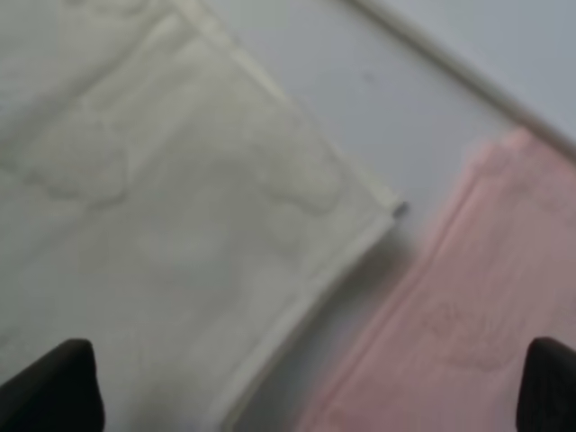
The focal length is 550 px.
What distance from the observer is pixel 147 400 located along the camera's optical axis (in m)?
0.17

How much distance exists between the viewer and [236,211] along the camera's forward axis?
18.2cm

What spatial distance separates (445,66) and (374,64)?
0.03m

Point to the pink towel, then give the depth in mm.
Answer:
[468,314], 194 mm

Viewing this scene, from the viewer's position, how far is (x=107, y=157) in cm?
17.4

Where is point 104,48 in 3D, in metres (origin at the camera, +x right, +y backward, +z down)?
(-0.060, -0.178, -0.055)

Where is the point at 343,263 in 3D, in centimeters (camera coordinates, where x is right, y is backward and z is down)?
(1.8, -18.7, 1.5)

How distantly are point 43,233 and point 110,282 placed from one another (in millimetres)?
25

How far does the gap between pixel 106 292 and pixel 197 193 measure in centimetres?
4.2

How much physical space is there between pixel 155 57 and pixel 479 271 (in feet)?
0.44

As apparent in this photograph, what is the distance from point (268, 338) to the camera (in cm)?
18.0

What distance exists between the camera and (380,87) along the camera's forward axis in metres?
0.20

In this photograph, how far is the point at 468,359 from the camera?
19.2 cm

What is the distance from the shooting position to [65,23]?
176 mm

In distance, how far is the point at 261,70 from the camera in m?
0.19
